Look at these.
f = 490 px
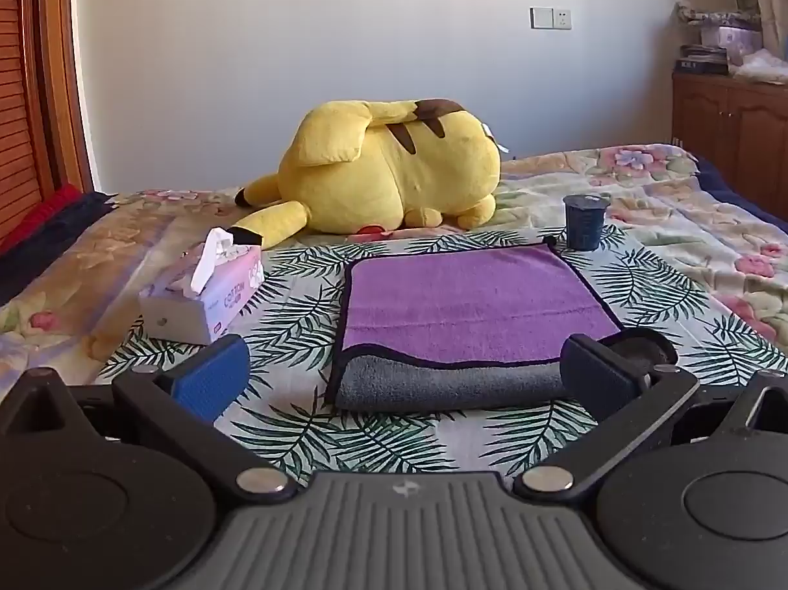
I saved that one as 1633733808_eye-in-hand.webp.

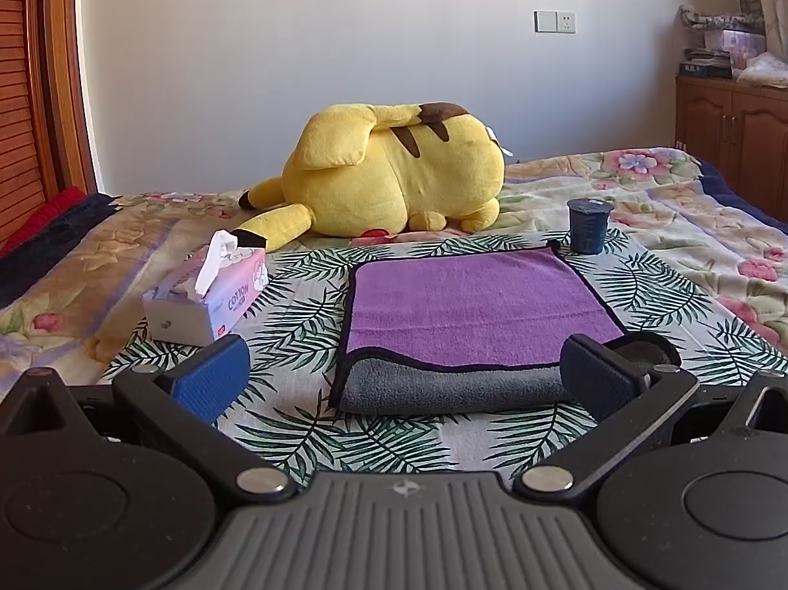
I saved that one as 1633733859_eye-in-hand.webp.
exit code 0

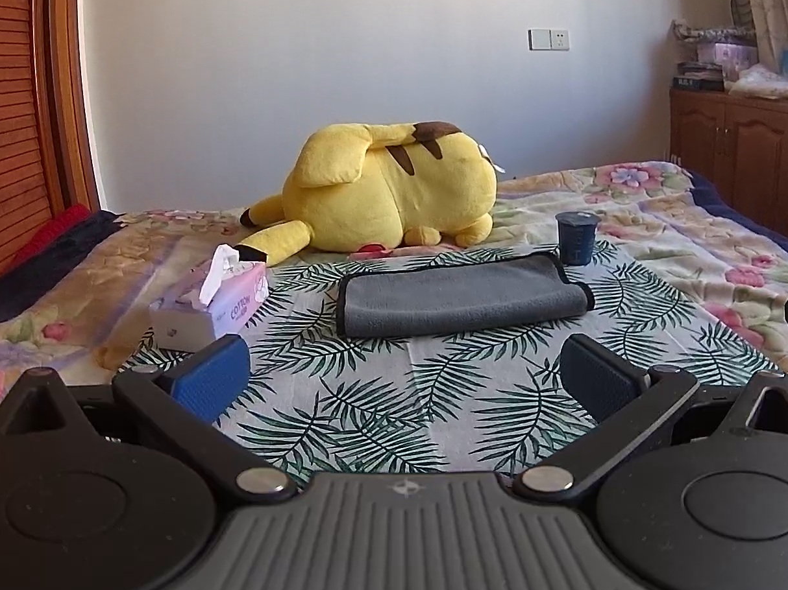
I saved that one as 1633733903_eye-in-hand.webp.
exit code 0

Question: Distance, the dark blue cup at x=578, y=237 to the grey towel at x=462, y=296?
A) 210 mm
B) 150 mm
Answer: A)

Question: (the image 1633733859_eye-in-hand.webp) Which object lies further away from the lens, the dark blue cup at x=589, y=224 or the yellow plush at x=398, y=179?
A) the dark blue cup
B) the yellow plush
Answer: B)

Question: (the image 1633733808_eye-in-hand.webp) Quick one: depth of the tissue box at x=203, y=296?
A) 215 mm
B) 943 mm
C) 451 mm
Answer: C)

